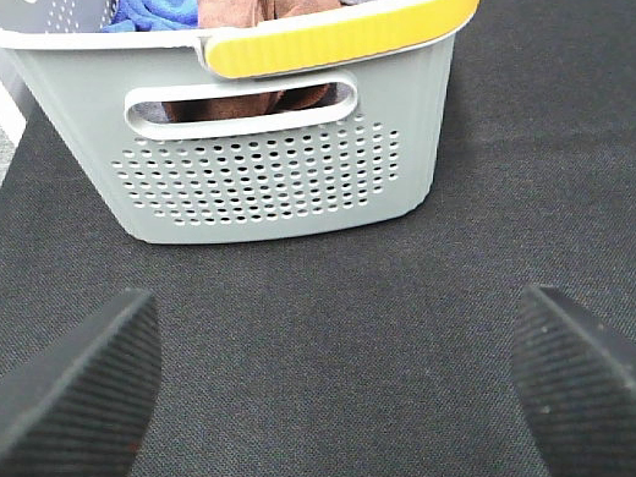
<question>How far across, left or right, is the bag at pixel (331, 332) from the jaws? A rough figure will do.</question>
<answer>Not visible</answer>
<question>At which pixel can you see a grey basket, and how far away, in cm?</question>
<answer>(289, 140), 34 centimetres</answer>
